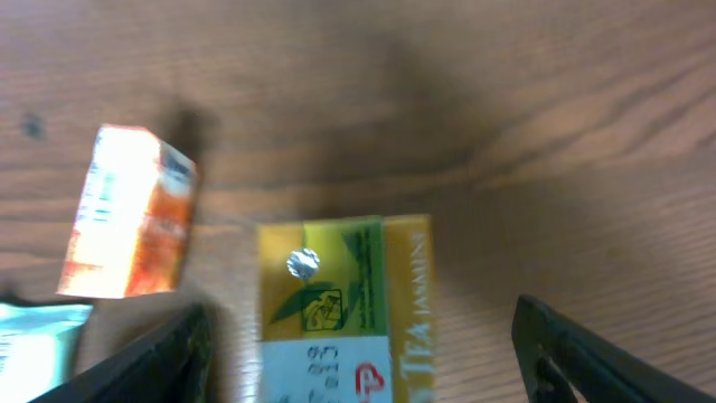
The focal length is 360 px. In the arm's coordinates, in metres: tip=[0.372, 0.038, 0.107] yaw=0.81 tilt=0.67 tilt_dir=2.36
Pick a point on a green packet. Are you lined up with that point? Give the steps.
Green packet: pixel (38, 328)
Spot straight below the gripper: (353, 333)
Offset right in the picture ~ -0.154 m
Offset up in the picture ~ -0.009 m
Picture right, in the arm's axes = (cos(yaw), sin(yaw)) = (cos(0.81), sin(0.81)) = (0.689, 0.724)
Picture up, in the arm's axes = (-sin(yaw), cos(yaw)) = (-0.724, 0.689)
Move = offset right * picture right + offset up * picture up = -0.154 * (0.689, 0.724) + (-0.009) * (-0.724, 0.689) = (-0.100, -0.118) m
New position = tip + move = (0.372, 0.038) + (-0.100, -0.118) = (0.272, -0.080) m
Distance to move = sqrt((-0.100)**2 + (-0.118)**2) = 0.155 m
Lined up (within 0.02 m)? 0.155 >= 0.02, so no
